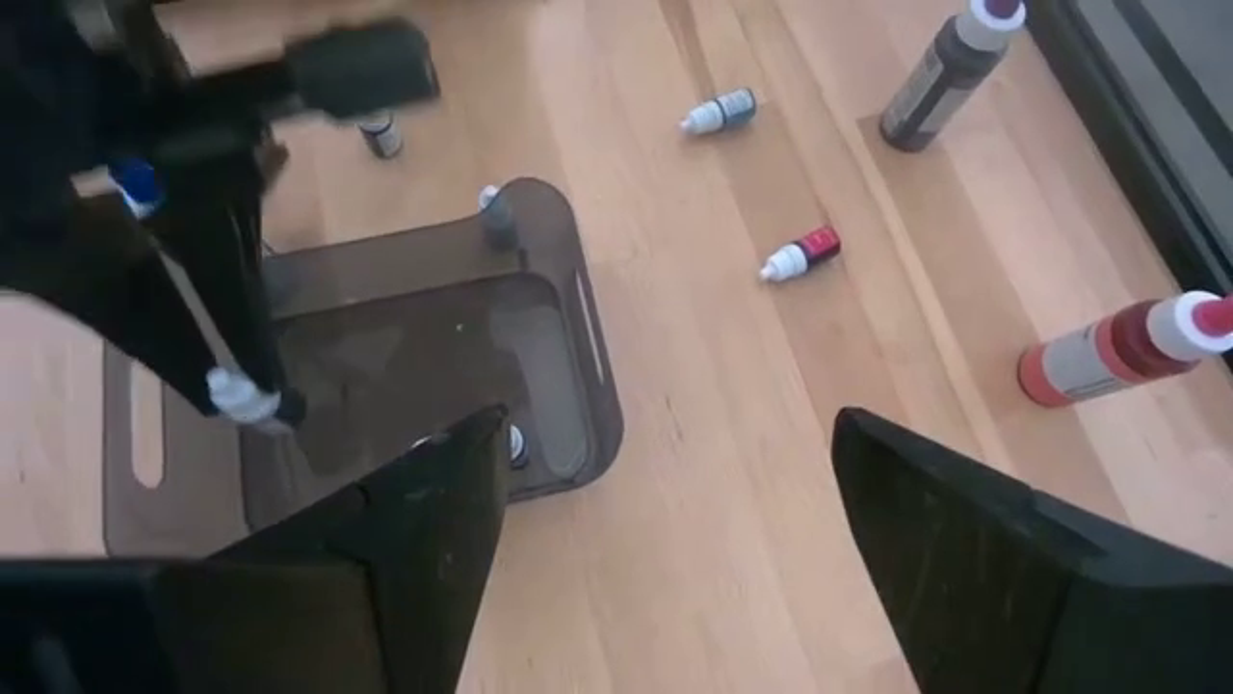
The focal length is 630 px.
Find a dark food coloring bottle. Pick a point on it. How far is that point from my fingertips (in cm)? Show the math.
Where the fingertips would meet: at (676, 453), depth ~ 10.9 cm
Dark food coloring bottle: at (966, 51), depth ~ 31.6 cm
Ahead = object depth - fingertip depth = 31.6 - 10.9 = 20.7 cm
Right of the fingertips ~ 16.9 cm
Down from the fingertips ~ -17.0 cm
Straight-line distance = sqrt(ahead**2 + right**2 + down**2) = sqrt(20.7**2 + 16.9**2 + (-17.0)**2) = 31.7 cm
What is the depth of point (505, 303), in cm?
34.7
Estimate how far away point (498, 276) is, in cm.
35.0
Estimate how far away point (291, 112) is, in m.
0.163
